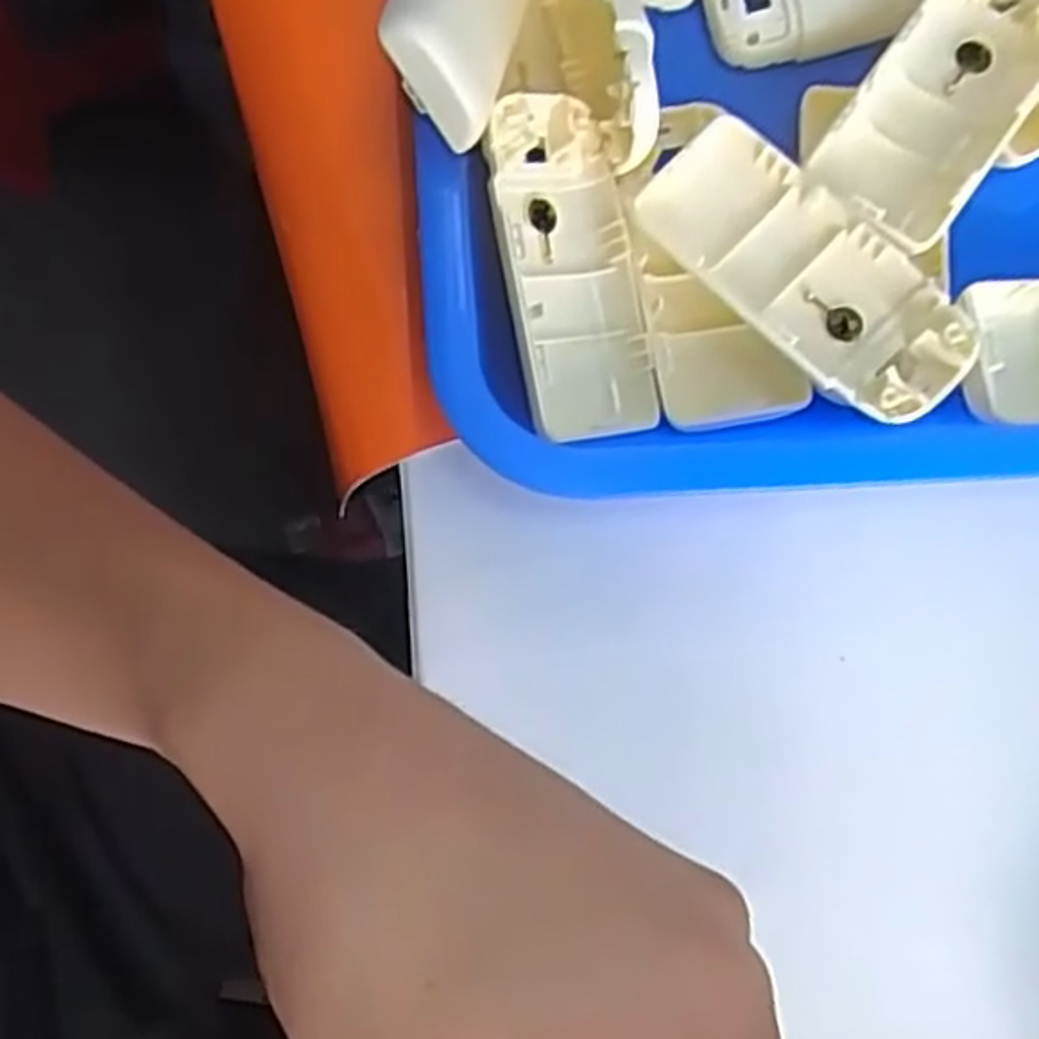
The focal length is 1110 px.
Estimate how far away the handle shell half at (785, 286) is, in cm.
33.9
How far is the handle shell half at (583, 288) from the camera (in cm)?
33.9
